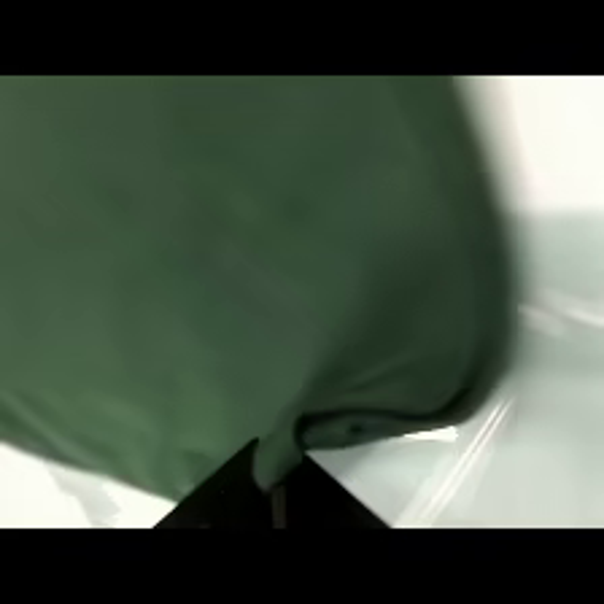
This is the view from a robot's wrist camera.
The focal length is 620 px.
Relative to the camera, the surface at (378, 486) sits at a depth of 20 centimeters.
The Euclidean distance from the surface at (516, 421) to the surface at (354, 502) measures 5 centimeters.
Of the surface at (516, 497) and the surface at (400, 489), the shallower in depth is the surface at (516, 497).
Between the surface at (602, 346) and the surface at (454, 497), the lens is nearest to the surface at (602, 346).
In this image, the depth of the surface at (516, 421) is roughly 15 centimeters.
